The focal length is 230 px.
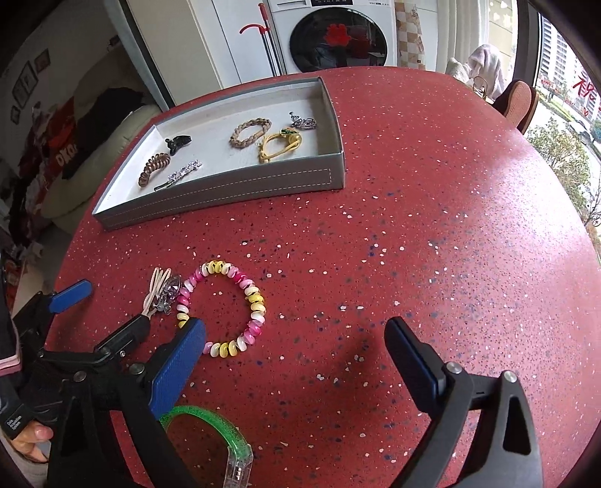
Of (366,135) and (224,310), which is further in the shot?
(366,135)

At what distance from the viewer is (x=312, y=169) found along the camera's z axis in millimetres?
163

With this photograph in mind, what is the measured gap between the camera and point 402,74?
0.317 metres

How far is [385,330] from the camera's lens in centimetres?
11.1

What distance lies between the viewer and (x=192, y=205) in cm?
19.7

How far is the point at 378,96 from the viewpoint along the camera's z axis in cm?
26.7

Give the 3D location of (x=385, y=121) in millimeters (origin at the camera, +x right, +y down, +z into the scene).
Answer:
(110, -162, 227)

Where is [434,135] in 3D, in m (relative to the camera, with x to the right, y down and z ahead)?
(0.161, -0.139, 0.203)

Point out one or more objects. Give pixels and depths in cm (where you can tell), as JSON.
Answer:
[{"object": "grey tray", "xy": [225, 195], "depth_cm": 18.8}, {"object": "shoe", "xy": [518, 101]}, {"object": "silver charm", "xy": [303, 122], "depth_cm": 23.0}, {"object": "green bangle", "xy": [210, 432]}]

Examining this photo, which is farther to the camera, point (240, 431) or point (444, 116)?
point (444, 116)

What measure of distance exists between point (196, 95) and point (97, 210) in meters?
0.933

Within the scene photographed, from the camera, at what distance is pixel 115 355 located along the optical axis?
0.354 feet

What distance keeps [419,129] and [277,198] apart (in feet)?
0.626

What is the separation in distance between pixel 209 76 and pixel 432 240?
1071 millimetres

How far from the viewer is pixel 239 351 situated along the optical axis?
134mm

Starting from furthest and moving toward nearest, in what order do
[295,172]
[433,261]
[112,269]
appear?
[112,269] → [295,172] → [433,261]

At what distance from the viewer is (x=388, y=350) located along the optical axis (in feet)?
0.348

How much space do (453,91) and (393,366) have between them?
1.549 feet
